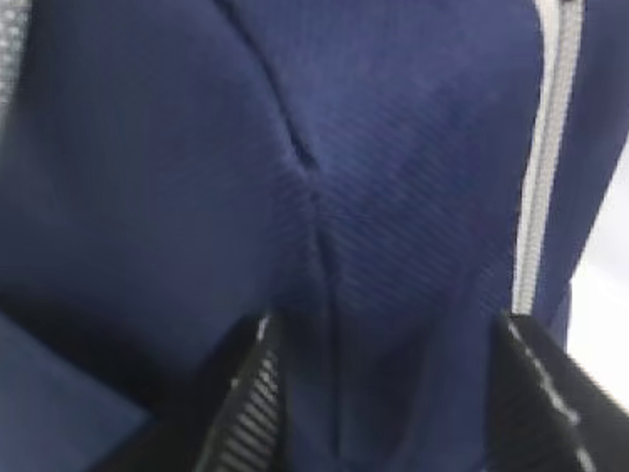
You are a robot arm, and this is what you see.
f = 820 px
**0.06 m — is the surface at (x=392, y=116) closer than that to the camera? Write 1 for yes and 0 for no.**
0

**Between the bag seen at (x=342, y=34) and the surface at (x=163, y=369), which is further from where the shot was taken?**
The surface at (x=163, y=369).

**Distance to the surface at (x=616, y=253) exceeds distance to the surface at (x=343, y=400) by how much?**
0.277 m.

**How far apart, point to point, are the surface at (x=343, y=400) and the surface at (x=487, y=273)?**
0.029 m.

**Not the pixel distance, the real one: how far is the surface at (x=355, y=148) from the bag seen at (x=342, y=34)?**
0.015 m.

**Which sits in front relative to the camera, the surface at (x=355, y=148) or the surface at (x=487, y=273)?**
The surface at (x=355, y=148).

